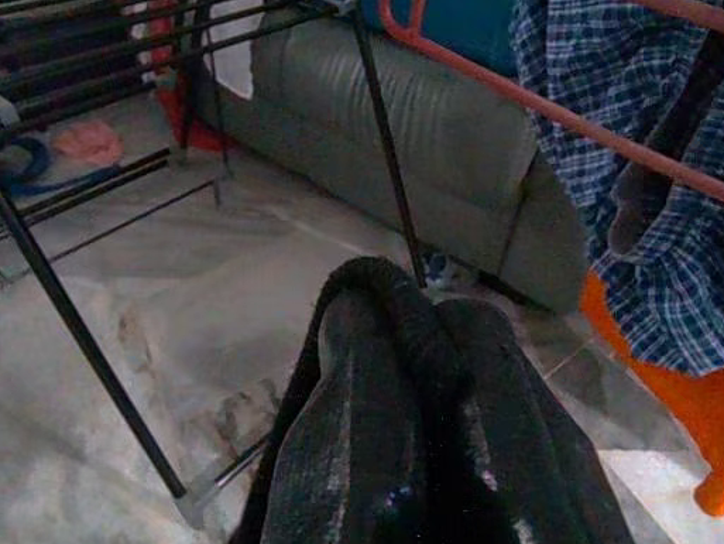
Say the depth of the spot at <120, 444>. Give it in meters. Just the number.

0.866

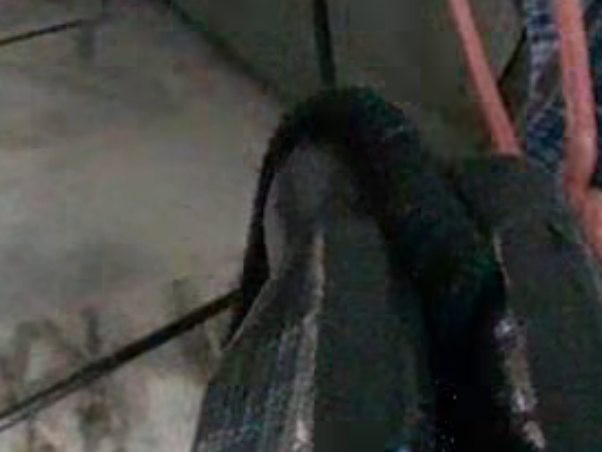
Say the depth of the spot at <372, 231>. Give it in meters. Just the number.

0.074

